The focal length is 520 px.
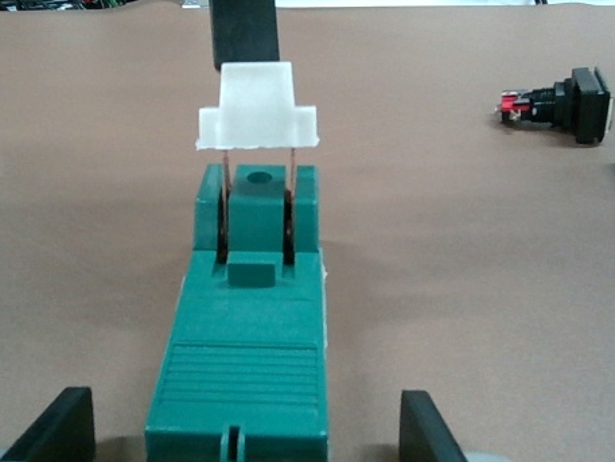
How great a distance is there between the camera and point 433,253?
0.23m

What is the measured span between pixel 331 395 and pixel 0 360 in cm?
11.2

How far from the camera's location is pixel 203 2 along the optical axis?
670 millimetres

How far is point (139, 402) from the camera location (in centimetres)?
16.0

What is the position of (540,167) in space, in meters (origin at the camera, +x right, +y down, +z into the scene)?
(0.131, -0.036, 0.301)

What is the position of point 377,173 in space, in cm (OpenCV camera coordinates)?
(3.8, -3.2, 29.1)

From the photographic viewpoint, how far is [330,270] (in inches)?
8.58

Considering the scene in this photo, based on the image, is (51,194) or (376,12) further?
(376,12)

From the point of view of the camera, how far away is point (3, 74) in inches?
16.78

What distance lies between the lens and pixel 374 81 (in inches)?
16.62

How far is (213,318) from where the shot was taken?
0.15m

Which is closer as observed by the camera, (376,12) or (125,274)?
(125,274)

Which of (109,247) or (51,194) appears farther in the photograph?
(51,194)

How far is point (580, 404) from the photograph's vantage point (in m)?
0.17

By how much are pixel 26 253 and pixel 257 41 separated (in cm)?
13.7

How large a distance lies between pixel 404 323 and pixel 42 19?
0.61 metres

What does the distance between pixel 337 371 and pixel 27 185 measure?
7.91 inches

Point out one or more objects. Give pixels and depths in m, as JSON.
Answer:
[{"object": "load switch", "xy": [246, 360], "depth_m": 0.137}]
